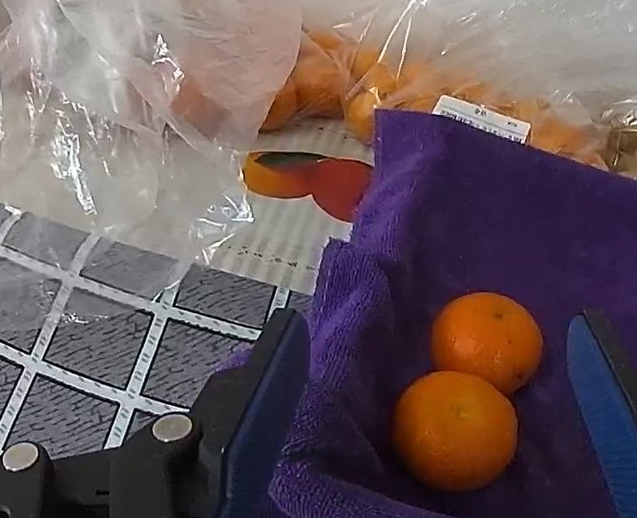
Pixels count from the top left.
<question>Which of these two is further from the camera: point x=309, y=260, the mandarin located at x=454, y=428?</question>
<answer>Point x=309, y=260.</answer>
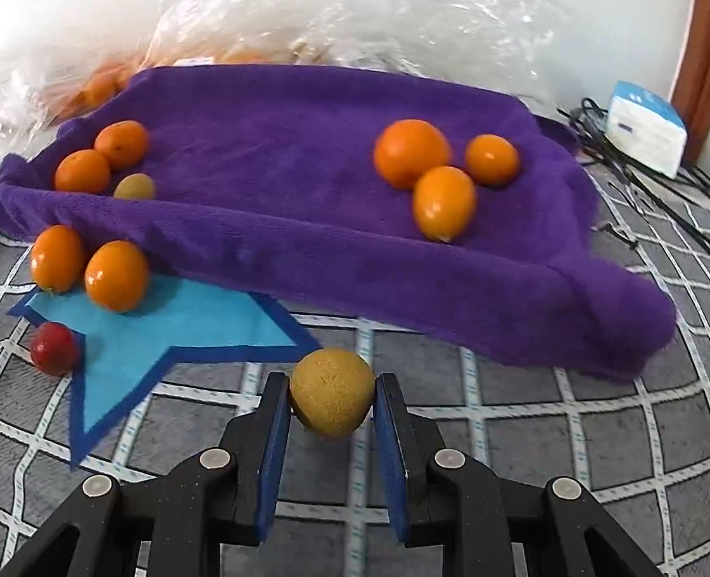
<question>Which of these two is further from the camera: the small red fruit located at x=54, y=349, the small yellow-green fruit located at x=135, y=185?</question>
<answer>The small yellow-green fruit.</answer>
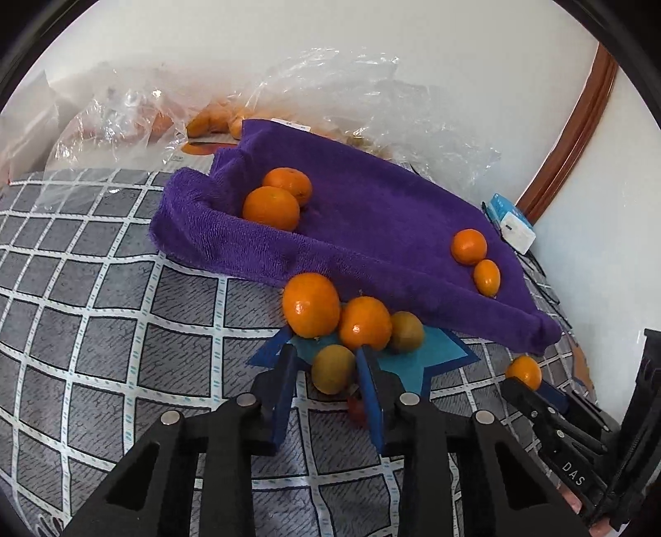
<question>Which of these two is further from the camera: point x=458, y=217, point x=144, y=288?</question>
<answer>Point x=458, y=217.</answer>
